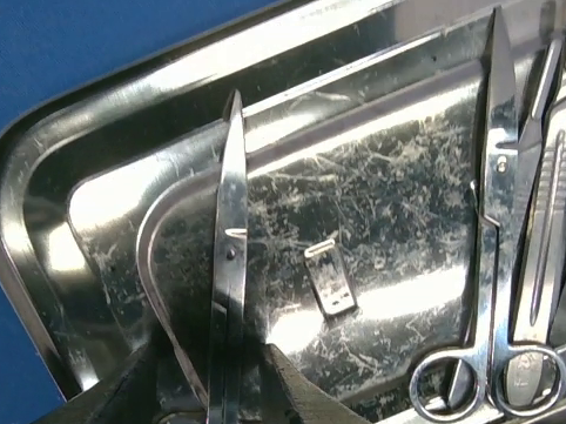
I need to move sideways to line up with the scissors at pixel column 502, row 190, and the move is 94 mm right.
